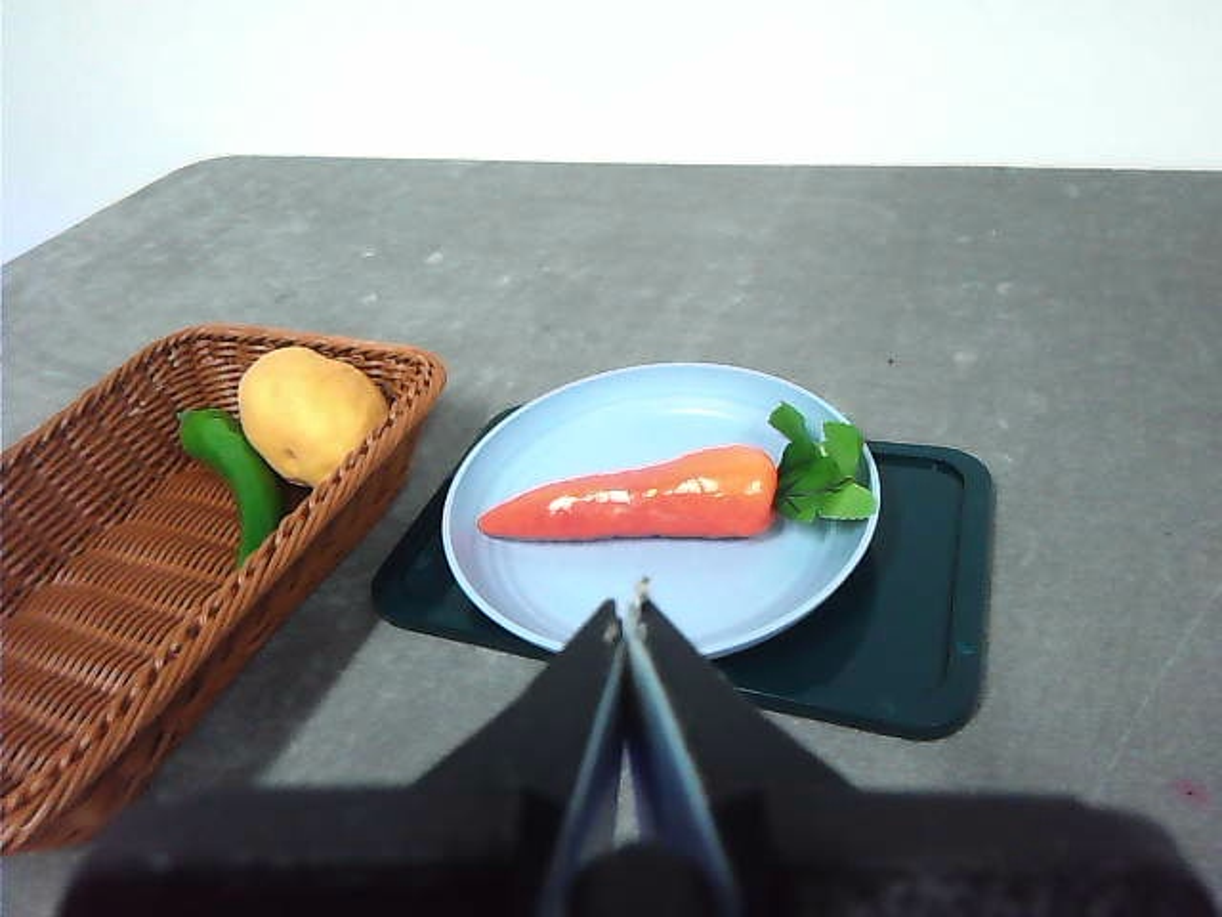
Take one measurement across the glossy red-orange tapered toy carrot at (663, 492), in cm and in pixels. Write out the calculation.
Physical size ~ 11.9 cm
Edges: (514, 495), (773, 491)
Size in the image = sqrt((773 - 514)**2 + (495 - 491)**2) = 259 px
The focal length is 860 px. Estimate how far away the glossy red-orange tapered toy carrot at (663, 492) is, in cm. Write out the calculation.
Distance = focal length * physical size / size in the image = 860 * 11.9 / 259 = 39.5 cm
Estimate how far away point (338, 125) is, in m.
0.876
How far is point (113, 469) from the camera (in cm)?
46.1
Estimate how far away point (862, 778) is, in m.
0.308
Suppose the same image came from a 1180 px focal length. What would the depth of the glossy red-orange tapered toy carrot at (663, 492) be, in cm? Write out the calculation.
Distance = focal length * physical size / size in the image = 1180 * 11.9 / 259 = 54.2 cm
